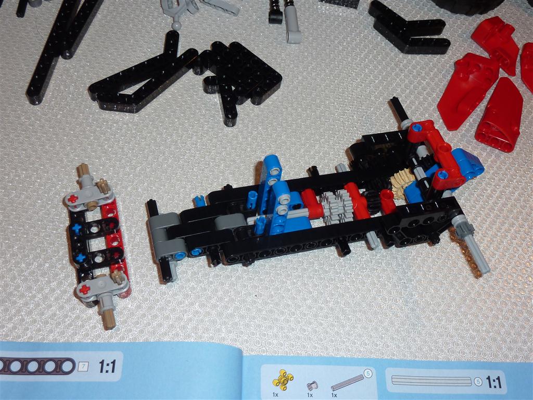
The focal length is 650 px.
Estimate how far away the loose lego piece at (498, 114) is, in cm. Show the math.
Opposite edges: (510, 79), (484, 144)
Physical size ≈ 4.2 cm
Apparent size = √((510 − 484)² + (144 − 79)²) = 70 px
Depth = focal length × physical size ÷ apparent size = 650 × 4.2 ÷ 70 = 39.0 cm
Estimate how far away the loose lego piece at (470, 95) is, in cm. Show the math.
Opposite edges: (494, 60), (446, 129)
Physical size ≈ 5.0 cm
Apparent size = √((494 − 446)² + (129 − 60)²) = 84 px
Depth = focal length × physical size ÷ apparent size = 650 × 5.0 ÷ 84 = 38.7 cm
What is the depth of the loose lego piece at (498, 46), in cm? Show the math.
Opposite edges: (473, 31), (515, 74)
Physical size ≈ 3.8 cm
Apparent size = √((515 − 473)² + (74 − 31)²) = 60 px
Depth = focal length × physical size ÷ apparent size = 650 × 3.8 ÷ 60 = 41.2 cm
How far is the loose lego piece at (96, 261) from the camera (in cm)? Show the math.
Opposite edges: (85, 163), (107, 330)
Physical size ≈ 8.1 cm
Apparent size = √((107 − 85)² + (330 − 163)²) = 168 px
Depth = focal length × physical size ÷ apparent size = 650 × 8.1 ÷ 168 = 31.3 cm
